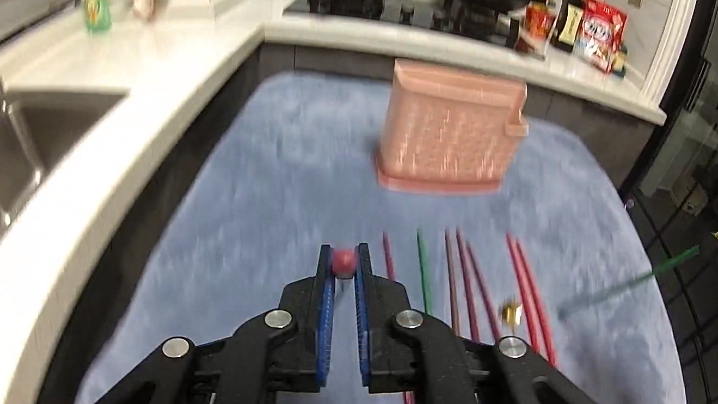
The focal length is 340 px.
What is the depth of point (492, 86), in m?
0.404
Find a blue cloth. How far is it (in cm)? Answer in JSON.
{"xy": [287, 183], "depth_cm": 41.3}
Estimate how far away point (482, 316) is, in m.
0.297
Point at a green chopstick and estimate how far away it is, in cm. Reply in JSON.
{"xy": [423, 251], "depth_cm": 35.2}
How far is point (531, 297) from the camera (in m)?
0.314
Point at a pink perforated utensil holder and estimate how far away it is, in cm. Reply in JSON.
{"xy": [453, 131], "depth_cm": 37.6}
